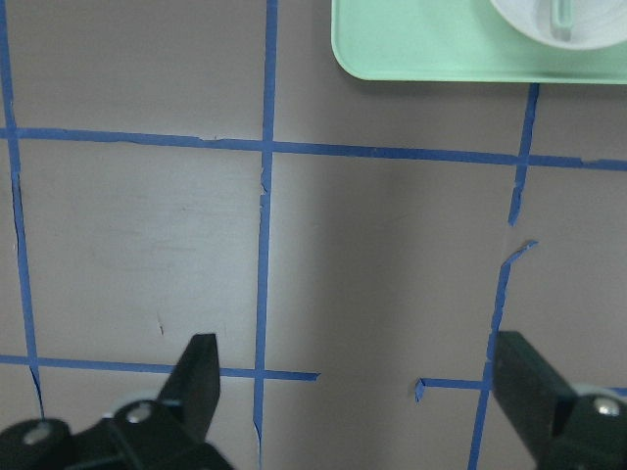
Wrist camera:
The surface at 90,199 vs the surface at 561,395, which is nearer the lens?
The surface at 561,395.
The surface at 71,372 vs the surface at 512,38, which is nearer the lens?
The surface at 512,38.
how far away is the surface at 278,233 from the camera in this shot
0.445 m.
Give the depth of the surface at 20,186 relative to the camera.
0.434 m.
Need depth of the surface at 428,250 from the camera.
0.448 m.
